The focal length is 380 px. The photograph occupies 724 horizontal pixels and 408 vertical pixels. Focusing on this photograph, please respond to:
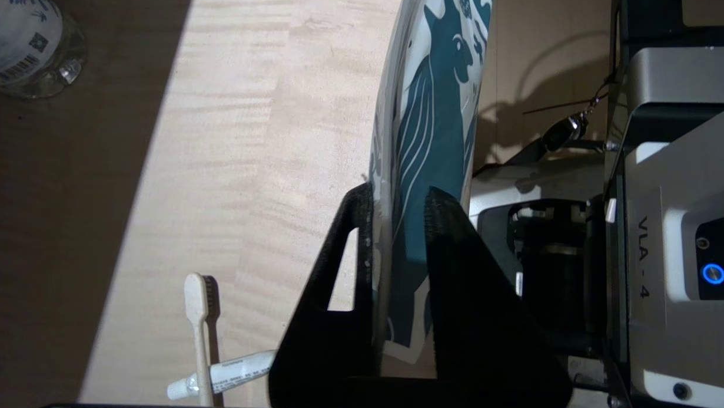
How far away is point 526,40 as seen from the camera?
1.045 m

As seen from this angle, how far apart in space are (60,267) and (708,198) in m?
0.397

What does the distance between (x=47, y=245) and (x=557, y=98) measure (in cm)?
108.9

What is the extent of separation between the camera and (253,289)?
0.723ft

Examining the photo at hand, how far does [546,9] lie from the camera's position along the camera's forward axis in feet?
3.477

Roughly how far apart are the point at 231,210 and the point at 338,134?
8.0 cm

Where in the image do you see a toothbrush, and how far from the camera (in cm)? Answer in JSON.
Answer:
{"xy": [196, 321], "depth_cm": 20.1}

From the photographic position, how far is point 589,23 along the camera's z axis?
1.045 meters

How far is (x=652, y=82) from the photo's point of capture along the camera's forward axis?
311mm

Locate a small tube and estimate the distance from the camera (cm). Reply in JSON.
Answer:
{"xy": [231, 374], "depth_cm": 19.8}

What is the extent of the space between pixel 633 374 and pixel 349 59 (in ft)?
1.016

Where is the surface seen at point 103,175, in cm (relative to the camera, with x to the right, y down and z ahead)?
(-16.9, -1.9, 25.2)

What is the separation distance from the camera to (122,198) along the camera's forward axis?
0.806 feet

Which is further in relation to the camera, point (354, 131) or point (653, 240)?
point (653, 240)

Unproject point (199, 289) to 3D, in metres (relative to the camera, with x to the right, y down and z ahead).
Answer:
(-0.087, 0.046, 0.205)

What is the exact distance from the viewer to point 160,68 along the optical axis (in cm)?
26.7

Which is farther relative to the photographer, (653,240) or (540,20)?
(540,20)

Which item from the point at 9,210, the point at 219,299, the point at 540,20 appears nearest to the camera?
the point at 219,299

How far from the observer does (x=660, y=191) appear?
26.9cm
